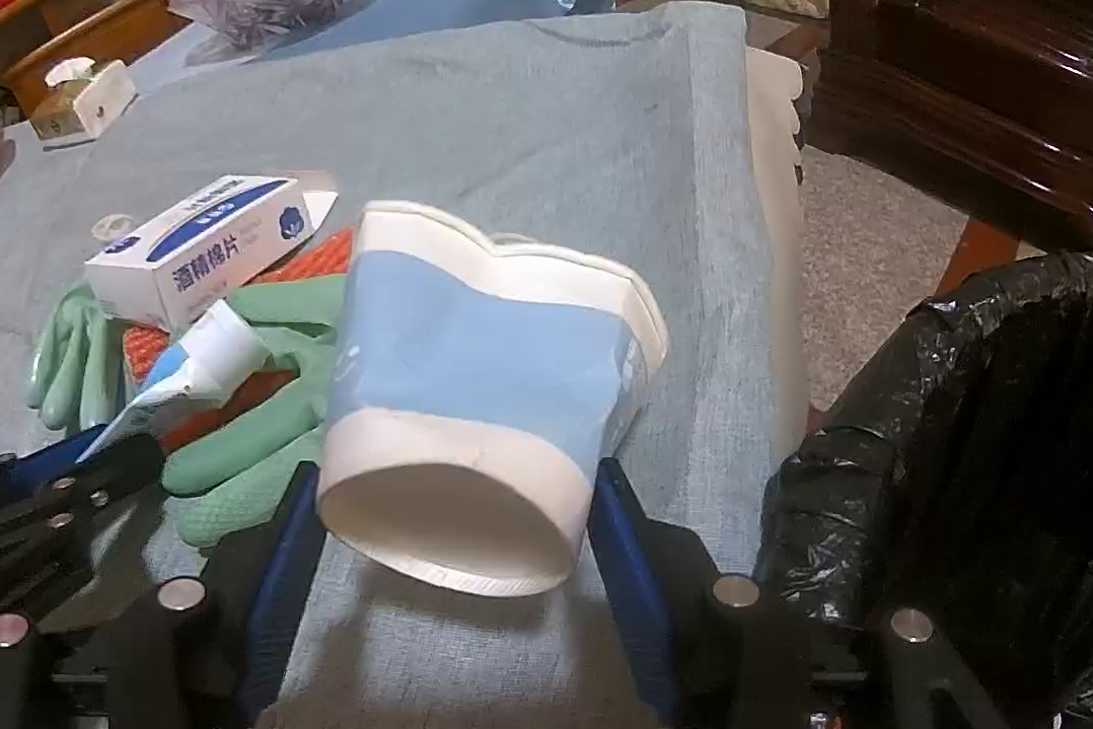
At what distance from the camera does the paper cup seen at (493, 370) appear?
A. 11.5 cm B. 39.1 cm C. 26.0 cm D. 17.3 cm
A
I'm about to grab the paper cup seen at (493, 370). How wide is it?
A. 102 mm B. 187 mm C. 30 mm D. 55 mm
D
